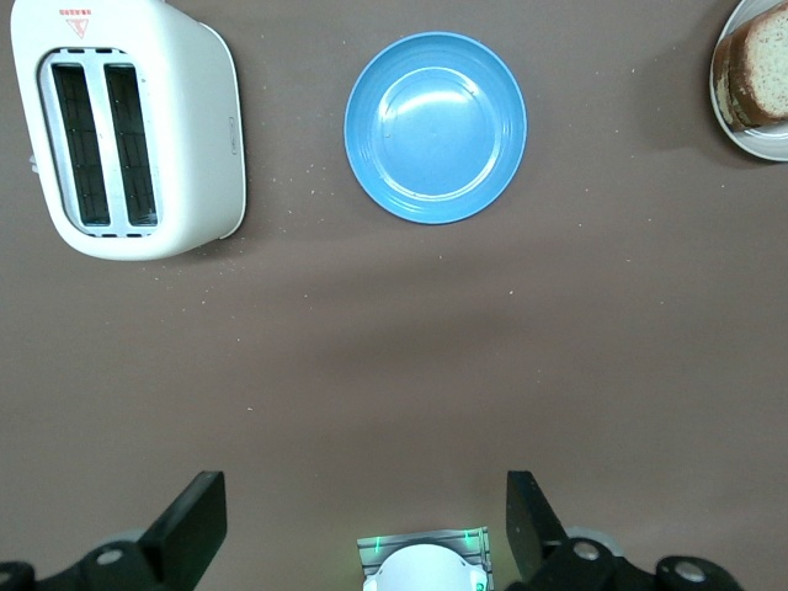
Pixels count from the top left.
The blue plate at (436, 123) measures 19.5 cm across.
